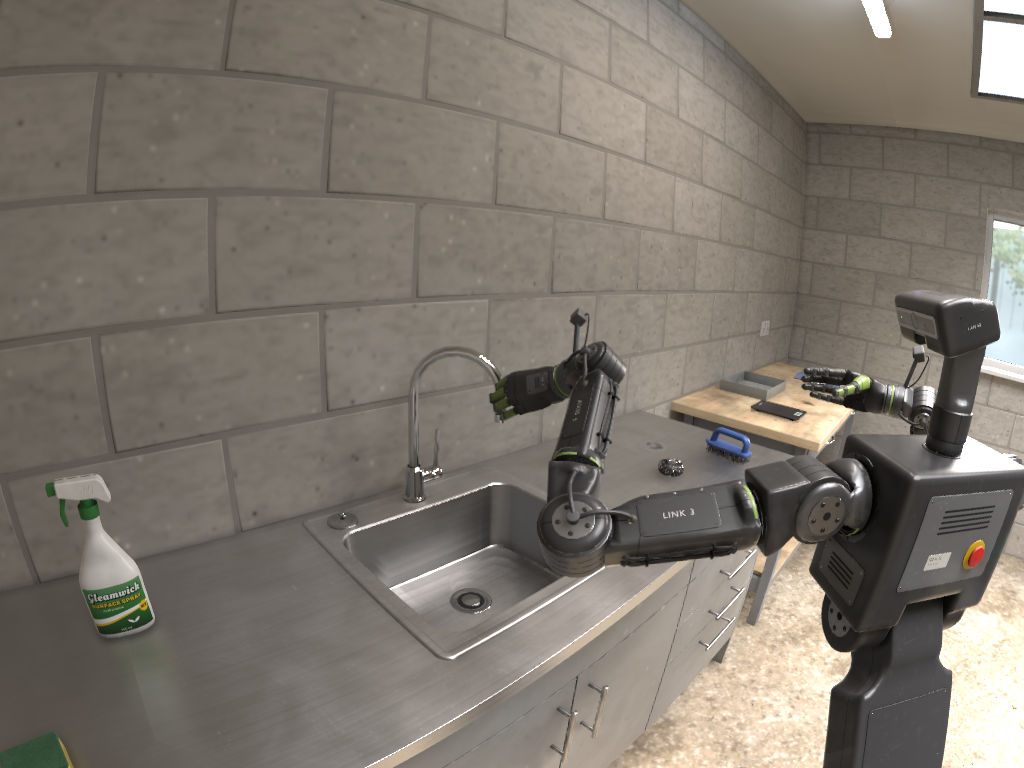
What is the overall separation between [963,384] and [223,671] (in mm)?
1104

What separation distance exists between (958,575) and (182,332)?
1306 millimetres

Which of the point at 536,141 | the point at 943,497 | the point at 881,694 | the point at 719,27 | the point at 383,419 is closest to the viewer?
the point at 943,497

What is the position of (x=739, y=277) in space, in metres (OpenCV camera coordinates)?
(1.121, -0.525, 2.403)

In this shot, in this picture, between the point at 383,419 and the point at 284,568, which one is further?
the point at 383,419

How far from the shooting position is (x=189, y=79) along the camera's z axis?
0.691m

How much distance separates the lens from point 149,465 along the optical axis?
2.631 feet

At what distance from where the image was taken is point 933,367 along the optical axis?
2570 millimetres

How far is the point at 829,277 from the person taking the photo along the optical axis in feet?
9.869

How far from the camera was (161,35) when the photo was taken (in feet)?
2.053

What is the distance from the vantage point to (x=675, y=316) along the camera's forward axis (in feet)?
6.562

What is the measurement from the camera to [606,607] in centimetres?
82.8

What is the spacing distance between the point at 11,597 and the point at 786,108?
12.575 feet

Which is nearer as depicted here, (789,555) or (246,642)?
(246,642)

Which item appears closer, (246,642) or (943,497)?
(943,497)

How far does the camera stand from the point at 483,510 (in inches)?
50.07

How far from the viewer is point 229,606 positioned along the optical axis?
0.736 metres

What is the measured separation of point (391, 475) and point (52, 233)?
35.06 inches

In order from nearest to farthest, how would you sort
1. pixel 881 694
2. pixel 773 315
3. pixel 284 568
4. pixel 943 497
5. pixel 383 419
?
pixel 943 497 → pixel 881 694 → pixel 284 568 → pixel 383 419 → pixel 773 315

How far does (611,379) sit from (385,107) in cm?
73.0

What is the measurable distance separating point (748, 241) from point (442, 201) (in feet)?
6.169

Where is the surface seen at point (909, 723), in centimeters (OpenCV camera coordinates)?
(59.7, 51.0, 51.5)

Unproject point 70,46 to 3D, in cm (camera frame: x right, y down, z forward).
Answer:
(-72.2, -55.2, 51.8)
